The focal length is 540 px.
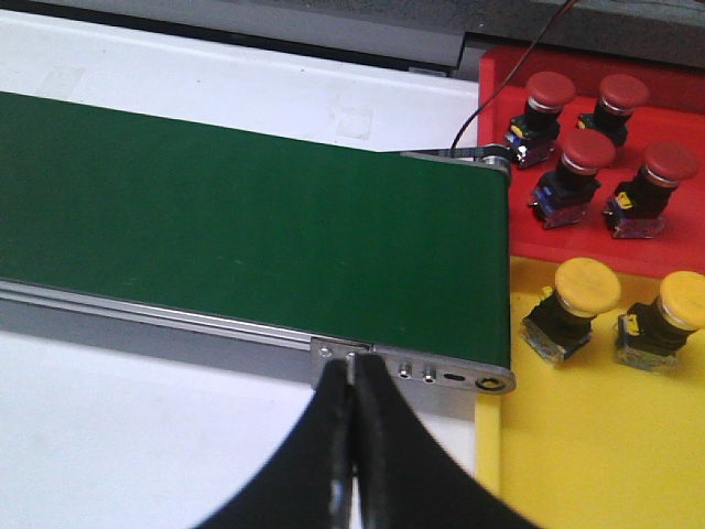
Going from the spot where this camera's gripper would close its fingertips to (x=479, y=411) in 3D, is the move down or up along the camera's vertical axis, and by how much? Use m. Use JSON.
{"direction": "down", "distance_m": 0.063}

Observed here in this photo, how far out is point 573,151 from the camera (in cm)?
38.5

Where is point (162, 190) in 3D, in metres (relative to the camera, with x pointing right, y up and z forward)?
(-0.126, 0.041, 0.354)

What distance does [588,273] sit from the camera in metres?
0.321

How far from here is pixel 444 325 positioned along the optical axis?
305mm

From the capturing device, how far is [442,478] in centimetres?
7.0

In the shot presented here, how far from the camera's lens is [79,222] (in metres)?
0.335

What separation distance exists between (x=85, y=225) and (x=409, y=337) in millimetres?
209

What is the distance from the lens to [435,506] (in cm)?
6.4

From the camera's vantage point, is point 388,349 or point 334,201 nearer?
point 388,349

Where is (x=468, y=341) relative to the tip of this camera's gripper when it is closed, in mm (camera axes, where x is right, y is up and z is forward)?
(62, -17, 182)

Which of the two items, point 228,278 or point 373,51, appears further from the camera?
point 373,51

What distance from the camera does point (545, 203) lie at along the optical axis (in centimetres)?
42.3

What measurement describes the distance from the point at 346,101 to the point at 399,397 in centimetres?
46.3

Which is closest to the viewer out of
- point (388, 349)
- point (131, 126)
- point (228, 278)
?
point (388, 349)

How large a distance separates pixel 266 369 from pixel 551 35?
1.254 ft

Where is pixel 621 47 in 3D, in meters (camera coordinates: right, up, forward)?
(0.237, 0.183, 0.485)

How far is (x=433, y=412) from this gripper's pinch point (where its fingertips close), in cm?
24.5

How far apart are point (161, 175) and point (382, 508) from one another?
0.335 meters

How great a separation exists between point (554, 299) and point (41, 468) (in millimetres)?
321

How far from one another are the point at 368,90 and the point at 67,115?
0.270 m

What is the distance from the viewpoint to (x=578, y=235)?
17.04 inches

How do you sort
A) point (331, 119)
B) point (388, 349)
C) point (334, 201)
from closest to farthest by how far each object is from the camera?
point (388, 349)
point (334, 201)
point (331, 119)

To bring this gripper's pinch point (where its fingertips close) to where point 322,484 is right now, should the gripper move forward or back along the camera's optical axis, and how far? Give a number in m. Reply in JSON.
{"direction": "back", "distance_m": 0.048}

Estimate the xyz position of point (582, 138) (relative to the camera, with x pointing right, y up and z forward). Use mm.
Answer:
(163, 82, 390)

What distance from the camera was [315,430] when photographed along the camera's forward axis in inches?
3.28

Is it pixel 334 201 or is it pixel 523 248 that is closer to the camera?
pixel 334 201
